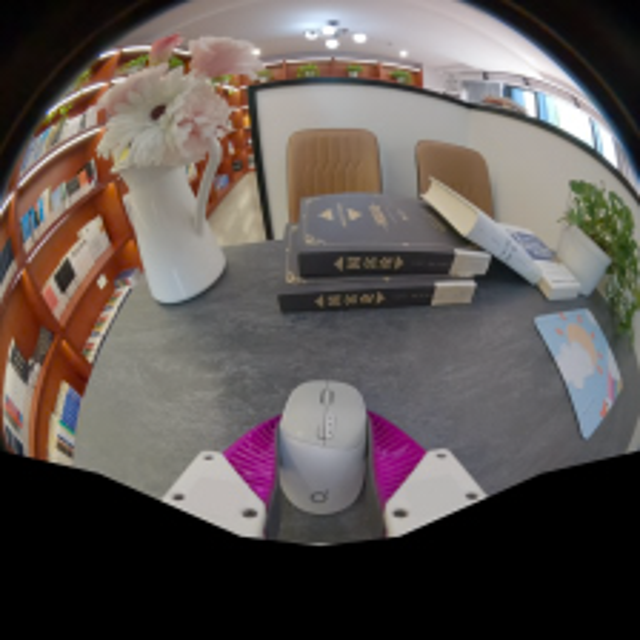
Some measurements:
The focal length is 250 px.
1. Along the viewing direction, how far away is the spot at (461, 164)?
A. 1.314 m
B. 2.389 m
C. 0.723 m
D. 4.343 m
C
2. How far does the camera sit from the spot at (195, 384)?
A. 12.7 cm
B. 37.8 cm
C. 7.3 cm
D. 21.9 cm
D
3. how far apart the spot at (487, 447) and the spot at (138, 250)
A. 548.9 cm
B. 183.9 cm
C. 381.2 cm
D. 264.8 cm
B
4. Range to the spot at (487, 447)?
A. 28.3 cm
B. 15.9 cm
B
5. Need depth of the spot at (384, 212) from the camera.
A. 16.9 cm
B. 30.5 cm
B
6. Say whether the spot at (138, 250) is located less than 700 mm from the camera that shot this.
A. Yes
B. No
B
